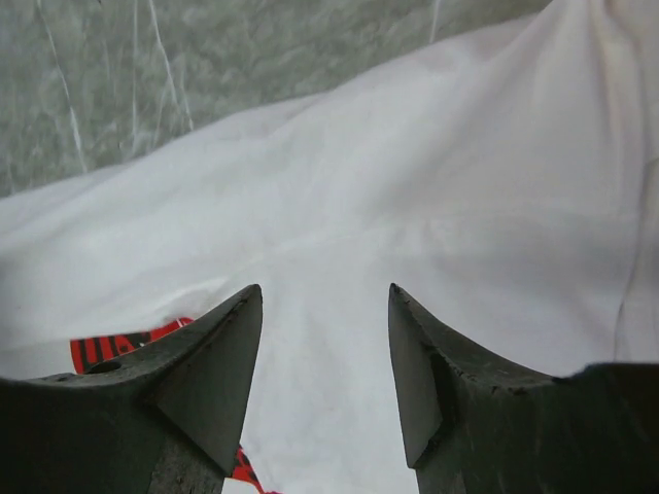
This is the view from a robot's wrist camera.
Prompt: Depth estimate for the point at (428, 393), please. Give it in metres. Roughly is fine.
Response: The camera is 0.08 metres from the point at (428, 393).

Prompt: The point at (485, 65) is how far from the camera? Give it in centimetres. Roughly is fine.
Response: I'd say 19 centimetres.

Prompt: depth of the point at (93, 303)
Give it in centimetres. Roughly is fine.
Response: 32 centimetres or so.

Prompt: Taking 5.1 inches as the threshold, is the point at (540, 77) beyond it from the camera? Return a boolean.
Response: True

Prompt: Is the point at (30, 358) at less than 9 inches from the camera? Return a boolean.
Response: False

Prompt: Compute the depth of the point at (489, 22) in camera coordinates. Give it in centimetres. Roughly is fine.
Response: Roughly 19 centimetres from the viewpoint.

